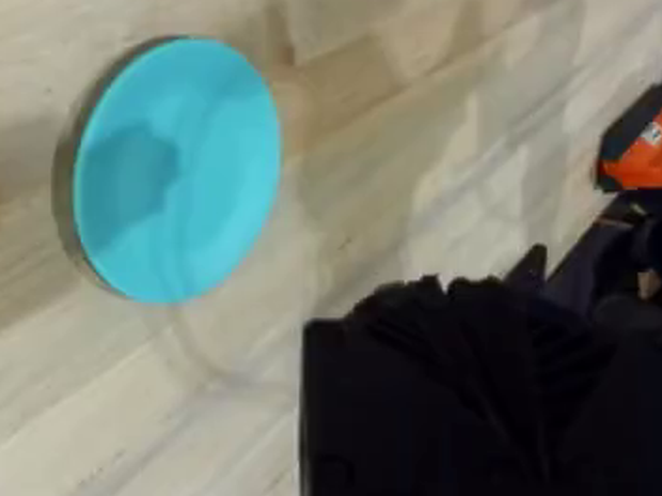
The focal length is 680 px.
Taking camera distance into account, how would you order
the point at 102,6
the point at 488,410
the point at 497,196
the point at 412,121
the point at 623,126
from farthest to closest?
1. the point at 623,126
2. the point at 497,196
3. the point at 412,121
4. the point at 102,6
5. the point at 488,410

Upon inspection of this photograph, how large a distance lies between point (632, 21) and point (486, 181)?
35.0cm

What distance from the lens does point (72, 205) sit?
9.95 inches

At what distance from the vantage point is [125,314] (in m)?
0.293

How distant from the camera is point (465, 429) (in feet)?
0.452

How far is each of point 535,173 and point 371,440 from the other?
56.4 centimetres

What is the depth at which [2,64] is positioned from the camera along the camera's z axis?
22.0cm

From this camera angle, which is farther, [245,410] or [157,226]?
[245,410]

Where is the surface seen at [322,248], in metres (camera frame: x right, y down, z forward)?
(-0.005, 0.001, 0.403)

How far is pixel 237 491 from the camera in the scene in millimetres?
402

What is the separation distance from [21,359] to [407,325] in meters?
0.164

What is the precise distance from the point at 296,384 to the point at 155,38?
0.759ft

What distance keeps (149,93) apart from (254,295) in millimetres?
136

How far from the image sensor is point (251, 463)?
1.327ft

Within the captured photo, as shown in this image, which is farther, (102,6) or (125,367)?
(125,367)

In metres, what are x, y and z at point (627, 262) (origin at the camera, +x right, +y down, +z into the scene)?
(0.724, 0.034, 1.734)

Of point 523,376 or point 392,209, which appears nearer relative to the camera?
point 523,376

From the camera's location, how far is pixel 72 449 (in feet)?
0.951

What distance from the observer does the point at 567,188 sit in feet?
2.459

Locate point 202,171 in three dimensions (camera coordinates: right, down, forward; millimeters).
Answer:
(-57, -34, 301)

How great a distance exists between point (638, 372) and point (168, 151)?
0.646ft

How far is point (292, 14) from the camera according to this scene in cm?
32.6

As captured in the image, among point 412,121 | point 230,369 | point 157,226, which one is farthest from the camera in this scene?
point 412,121
